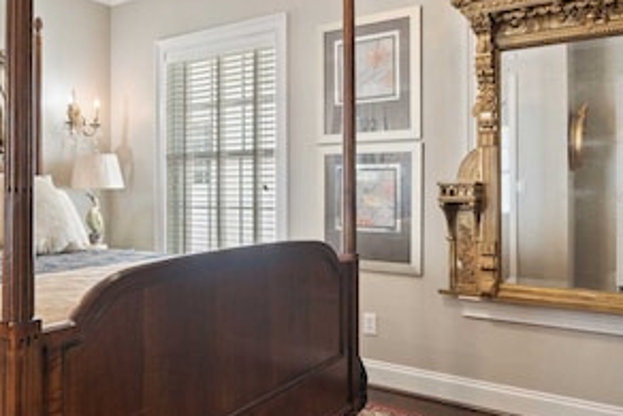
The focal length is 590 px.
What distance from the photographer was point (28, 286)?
3.86ft

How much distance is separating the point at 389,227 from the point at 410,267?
0.24m

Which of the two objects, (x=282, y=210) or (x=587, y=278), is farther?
(x=282, y=210)

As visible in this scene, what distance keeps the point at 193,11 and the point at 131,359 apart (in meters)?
3.10

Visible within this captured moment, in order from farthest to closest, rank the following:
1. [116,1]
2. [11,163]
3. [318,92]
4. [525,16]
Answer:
[116,1] > [318,92] > [525,16] > [11,163]

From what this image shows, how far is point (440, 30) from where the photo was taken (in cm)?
323

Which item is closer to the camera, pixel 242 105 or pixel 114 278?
pixel 114 278

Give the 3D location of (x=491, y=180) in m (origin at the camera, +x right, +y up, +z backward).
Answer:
(0.84, 0.15, -3.10)

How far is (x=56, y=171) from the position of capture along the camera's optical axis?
3939mm

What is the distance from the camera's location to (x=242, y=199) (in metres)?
3.94

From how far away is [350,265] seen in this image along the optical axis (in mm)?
2654

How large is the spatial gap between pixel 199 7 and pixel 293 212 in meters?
1.59

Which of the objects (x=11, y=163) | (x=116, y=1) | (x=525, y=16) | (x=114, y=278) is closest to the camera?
(x=11, y=163)

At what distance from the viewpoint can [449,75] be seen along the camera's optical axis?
323 cm

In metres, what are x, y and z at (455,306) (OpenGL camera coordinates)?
(0.70, -0.49, -3.29)

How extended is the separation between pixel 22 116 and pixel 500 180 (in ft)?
8.07

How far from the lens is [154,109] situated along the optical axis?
13.7 ft

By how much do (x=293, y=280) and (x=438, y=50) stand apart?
1.66 m

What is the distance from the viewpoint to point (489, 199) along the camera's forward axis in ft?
10.2

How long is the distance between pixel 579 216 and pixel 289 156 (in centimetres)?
156

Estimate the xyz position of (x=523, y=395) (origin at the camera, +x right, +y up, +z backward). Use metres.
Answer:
(0.97, -0.88, -3.15)

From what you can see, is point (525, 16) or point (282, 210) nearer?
point (525, 16)

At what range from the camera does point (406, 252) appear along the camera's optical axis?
11.1 feet
